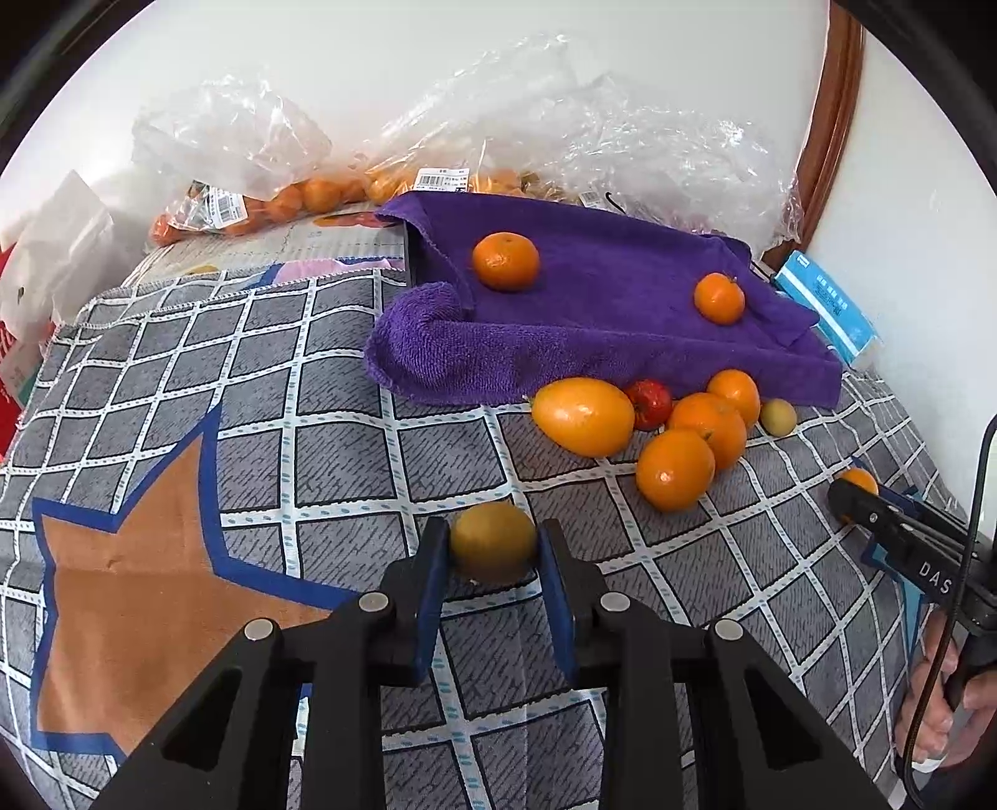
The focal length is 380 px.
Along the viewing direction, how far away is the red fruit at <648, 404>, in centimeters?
15.9 centimeters

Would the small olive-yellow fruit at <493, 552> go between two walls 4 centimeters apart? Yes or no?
Yes

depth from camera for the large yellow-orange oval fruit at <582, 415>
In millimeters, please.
142 millimeters

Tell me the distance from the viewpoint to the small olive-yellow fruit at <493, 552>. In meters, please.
0.103 meters

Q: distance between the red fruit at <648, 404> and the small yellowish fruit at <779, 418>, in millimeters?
104 millimeters

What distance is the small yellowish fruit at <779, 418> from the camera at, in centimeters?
18.1 centimeters

